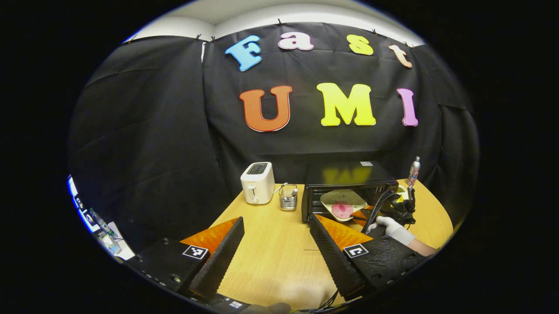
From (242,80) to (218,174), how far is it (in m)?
0.707

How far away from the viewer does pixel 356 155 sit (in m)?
0.714

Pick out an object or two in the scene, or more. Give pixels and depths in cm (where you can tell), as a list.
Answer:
- bottle (414, 171)
- white toaster (257, 183): 56.6 cm
- black electric oven (350, 176): 42.1 cm
- small metal rack (288, 197): 56.0 cm
- plate (343, 201)

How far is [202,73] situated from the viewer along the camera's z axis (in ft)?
2.088

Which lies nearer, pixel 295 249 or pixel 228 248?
pixel 228 248

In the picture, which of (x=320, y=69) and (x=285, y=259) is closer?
(x=285, y=259)

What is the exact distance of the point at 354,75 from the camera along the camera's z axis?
1.946 feet

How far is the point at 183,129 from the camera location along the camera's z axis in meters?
0.600

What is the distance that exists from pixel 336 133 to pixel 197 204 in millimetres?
947

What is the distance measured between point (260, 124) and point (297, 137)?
232mm

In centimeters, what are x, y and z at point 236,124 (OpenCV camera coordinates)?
(-24.9, -24.2, 78.3)

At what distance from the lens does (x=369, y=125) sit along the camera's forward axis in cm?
65.6

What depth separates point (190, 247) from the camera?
63mm

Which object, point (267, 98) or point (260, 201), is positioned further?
point (267, 98)

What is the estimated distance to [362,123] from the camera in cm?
67.5

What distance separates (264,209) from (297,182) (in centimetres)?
33.7

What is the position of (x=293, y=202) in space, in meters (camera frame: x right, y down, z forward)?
(0.061, 0.198, 0.553)

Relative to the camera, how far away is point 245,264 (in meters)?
0.301
